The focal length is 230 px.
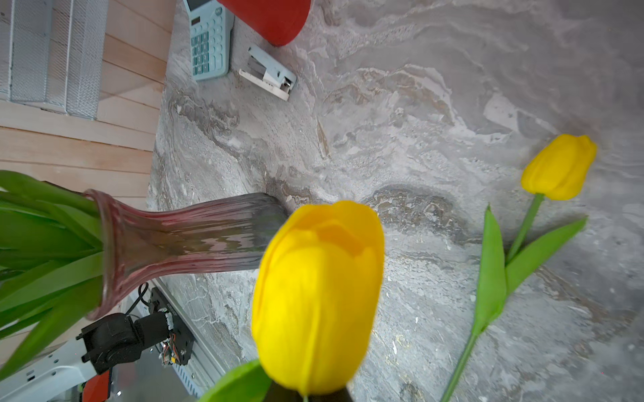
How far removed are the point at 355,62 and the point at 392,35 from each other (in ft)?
0.16

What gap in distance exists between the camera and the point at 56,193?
15.8 centimetres

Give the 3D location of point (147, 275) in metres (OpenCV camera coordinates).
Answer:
(-0.138, 0.062, 0.193)

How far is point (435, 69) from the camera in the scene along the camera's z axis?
0.23 meters

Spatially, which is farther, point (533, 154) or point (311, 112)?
point (311, 112)

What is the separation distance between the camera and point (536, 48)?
191mm

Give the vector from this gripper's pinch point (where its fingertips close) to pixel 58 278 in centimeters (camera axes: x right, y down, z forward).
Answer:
(-15.3, -0.5, 4.2)

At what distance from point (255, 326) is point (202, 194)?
453mm

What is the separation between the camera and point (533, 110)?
191 mm

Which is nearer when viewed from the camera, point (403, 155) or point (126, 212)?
point (126, 212)

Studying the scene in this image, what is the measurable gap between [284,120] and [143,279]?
0.26 metres

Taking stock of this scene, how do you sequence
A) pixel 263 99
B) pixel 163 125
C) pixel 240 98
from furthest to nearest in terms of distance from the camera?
pixel 163 125
pixel 240 98
pixel 263 99

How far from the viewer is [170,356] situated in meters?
0.52

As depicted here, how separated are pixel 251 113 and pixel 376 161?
0.787ft

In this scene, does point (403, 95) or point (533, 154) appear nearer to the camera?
point (533, 154)

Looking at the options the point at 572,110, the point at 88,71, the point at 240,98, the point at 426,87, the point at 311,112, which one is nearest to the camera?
the point at 572,110

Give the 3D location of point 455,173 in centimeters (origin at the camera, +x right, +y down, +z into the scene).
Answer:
(14.6, -2.3, 22.2)

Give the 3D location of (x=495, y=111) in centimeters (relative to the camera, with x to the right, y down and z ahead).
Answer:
(17.1, -7.4, 20.5)

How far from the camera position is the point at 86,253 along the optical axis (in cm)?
15.3

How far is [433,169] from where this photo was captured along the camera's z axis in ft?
0.77

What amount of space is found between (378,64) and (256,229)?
24.0cm

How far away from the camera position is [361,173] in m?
0.28

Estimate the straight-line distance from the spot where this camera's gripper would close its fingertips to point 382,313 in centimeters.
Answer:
20.0

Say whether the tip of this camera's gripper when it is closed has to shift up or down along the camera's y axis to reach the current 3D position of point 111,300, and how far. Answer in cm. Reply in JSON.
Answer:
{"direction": "down", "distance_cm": 1.9}

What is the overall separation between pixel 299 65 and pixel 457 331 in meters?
0.36

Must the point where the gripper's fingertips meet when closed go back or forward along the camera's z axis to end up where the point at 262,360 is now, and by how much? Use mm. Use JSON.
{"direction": "back", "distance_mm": 27}

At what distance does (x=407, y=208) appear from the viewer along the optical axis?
0.812ft
